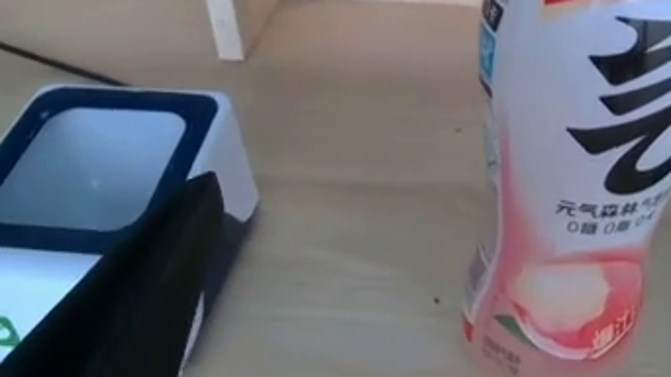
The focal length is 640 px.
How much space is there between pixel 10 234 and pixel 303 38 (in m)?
0.234

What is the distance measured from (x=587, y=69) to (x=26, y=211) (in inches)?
8.08

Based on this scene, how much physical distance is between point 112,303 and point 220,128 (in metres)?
0.188

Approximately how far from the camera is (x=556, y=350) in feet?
0.647

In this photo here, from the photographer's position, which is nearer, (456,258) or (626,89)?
(626,89)

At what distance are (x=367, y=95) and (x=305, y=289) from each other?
141 millimetres

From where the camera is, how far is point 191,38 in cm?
43.1

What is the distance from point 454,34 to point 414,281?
0.208 metres

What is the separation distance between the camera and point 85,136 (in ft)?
0.899

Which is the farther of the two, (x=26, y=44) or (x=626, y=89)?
(x=26, y=44)

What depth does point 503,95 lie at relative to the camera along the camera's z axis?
0.154 metres

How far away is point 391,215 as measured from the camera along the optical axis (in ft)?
0.954

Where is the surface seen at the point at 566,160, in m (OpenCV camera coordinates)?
(0.057, -0.007, 0.153)

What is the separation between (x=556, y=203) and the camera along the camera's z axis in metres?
0.163

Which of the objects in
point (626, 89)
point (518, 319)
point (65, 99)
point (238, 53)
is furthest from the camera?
point (238, 53)

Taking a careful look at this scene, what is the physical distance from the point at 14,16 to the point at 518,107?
0.422 meters

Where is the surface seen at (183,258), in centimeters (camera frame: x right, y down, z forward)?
(-2.3, 1.1, 10.4)

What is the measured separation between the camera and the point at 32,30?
45.4 centimetres

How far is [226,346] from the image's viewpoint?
0.253 meters

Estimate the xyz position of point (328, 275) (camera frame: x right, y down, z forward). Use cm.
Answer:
(-0.2, 3.7, 27.0)

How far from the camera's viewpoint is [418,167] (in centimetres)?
31.3

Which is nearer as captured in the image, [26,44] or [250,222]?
[250,222]

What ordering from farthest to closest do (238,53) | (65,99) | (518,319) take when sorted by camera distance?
(238,53)
(65,99)
(518,319)
